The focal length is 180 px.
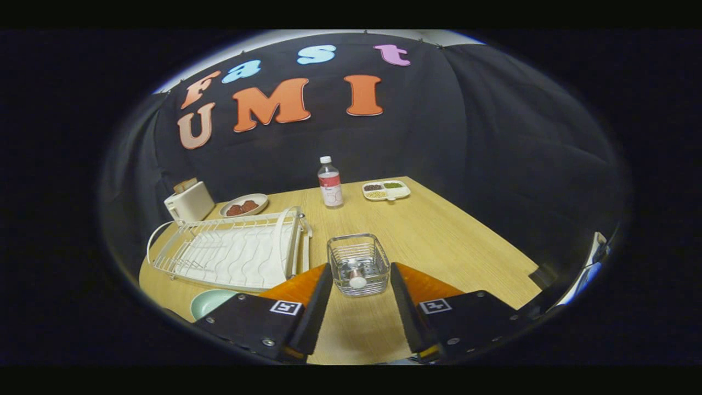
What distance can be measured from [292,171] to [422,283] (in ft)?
2.257

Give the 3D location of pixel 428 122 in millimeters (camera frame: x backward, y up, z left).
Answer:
(-646, 404, -309)

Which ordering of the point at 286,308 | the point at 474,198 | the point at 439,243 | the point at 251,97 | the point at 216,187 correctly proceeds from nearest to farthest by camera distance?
the point at 286,308, the point at 439,243, the point at 251,97, the point at 216,187, the point at 474,198

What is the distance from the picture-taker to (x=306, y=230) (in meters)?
0.410

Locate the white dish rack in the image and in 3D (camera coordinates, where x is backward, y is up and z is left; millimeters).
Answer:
[230,250], at (-351, -129, 309)

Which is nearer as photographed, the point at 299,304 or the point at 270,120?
the point at 299,304

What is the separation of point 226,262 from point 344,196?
0.436 m

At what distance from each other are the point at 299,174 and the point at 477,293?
2.351ft

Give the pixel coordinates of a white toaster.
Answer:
[190, 202]

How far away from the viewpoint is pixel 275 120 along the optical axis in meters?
0.566

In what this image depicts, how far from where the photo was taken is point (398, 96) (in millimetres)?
583

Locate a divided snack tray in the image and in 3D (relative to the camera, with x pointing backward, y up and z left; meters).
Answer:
(385, 190), at (-0.596, 0.056, -0.102)

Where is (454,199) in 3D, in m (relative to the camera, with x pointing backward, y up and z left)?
(-0.868, 0.032, -0.538)

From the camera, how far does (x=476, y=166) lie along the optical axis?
0.719m

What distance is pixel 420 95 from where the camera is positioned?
1.915 ft

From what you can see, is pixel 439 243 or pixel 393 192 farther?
pixel 393 192

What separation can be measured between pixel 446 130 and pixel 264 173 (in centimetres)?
81.3

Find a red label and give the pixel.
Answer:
(329, 183)

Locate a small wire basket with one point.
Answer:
(359, 263)

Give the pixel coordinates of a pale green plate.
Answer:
(208, 302)

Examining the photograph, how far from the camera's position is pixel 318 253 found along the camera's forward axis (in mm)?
356

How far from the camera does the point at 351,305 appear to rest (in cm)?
23.9

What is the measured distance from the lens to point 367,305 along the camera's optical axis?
0.237 m
